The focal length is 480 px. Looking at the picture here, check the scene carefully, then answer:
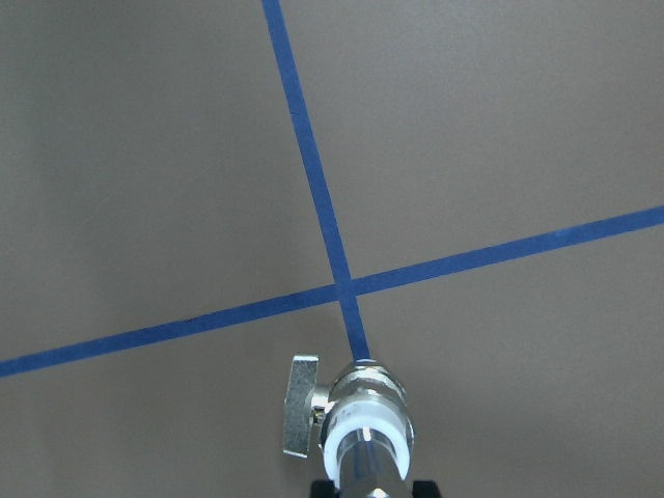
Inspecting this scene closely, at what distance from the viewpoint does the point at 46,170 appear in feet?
0.97

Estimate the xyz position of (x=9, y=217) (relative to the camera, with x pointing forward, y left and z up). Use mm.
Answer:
(298, 201, 19)

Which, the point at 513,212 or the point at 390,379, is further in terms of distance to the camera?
the point at 513,212

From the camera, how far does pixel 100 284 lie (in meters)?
0.29

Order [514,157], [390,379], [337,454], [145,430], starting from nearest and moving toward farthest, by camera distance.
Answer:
[337,454] < [390,379] < [514,157] < [145,430]

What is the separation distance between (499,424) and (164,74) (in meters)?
0.29

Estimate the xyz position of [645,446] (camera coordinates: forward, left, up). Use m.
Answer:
(0.269, -0.177, -0.113)

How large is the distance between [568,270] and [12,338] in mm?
338

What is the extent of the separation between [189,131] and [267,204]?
0.213 ft

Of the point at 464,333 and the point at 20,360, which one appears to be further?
the point at 20,360

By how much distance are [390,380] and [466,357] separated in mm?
55

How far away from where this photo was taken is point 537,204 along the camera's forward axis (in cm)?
27.2

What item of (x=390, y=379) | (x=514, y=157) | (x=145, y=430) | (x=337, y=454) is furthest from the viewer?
(x=145, y=430)

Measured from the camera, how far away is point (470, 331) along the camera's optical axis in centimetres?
27.6

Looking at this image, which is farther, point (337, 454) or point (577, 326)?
point (577, 326)

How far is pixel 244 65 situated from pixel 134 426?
229 mm

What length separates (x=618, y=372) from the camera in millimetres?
270

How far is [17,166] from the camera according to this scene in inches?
11.70

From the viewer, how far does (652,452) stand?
0.27 metres

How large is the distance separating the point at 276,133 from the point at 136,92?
0.295 feet

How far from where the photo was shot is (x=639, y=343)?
268 mm

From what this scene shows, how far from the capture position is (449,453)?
0.28 m

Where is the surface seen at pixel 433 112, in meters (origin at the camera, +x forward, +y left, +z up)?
(0.276, -0.058, 0.078)
